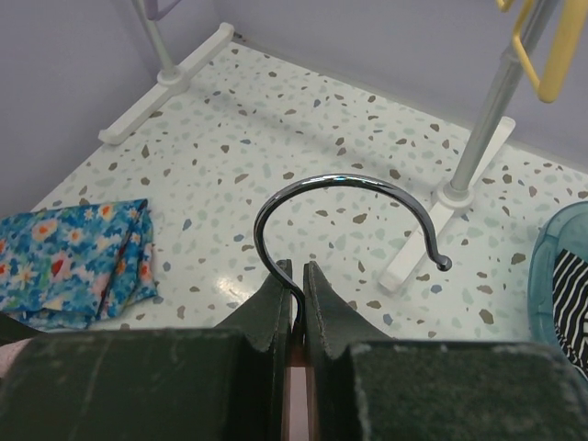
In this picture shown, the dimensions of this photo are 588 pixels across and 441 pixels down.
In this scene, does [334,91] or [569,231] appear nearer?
[569,231]

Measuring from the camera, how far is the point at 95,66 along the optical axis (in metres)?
0.629

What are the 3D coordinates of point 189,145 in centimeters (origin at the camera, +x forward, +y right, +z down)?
(65.0, -20.1, -14.5)

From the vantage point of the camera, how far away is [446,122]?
635 mm

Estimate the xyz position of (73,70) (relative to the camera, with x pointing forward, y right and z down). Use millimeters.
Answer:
(602, -384, -263)

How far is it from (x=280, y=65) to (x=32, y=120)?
1.487 ft

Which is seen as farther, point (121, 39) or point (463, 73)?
point (121, 39)

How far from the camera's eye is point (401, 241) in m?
0.533

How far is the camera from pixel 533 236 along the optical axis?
1.713 ft

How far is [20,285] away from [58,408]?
1.995 ft

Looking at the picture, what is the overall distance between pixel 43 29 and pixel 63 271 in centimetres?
36.7

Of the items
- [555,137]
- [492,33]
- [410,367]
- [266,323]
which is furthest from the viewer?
[555,137]

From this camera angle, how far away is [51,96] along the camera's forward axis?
0.592 m

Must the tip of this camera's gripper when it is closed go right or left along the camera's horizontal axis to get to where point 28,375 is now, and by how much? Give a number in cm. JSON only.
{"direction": "left", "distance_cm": 2.2}

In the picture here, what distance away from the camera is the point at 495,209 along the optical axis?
0.546 meters

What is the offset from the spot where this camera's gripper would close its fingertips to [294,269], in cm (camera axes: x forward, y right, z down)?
(37.4, -0.8, 4.5)

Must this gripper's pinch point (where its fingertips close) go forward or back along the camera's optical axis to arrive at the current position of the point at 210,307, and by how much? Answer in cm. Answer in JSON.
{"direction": "forward", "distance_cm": 35.5}

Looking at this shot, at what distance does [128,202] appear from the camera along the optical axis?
556 mm

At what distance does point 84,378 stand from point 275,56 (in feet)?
2.664

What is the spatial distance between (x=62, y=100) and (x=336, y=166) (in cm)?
48.0

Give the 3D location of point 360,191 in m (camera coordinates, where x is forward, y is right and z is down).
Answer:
(0.578, 0.095, -0.055)

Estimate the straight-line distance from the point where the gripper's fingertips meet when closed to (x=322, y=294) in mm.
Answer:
47

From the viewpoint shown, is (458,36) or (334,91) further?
(334,91)

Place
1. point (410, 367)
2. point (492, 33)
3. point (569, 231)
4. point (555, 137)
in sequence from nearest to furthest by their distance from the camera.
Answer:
point (410, 367) < point (569, 231) < point (492, 33) < point (555, 137)

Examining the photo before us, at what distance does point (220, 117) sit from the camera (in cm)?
67.9

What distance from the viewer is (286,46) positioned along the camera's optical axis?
29.72 inches

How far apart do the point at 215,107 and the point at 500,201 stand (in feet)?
1.725
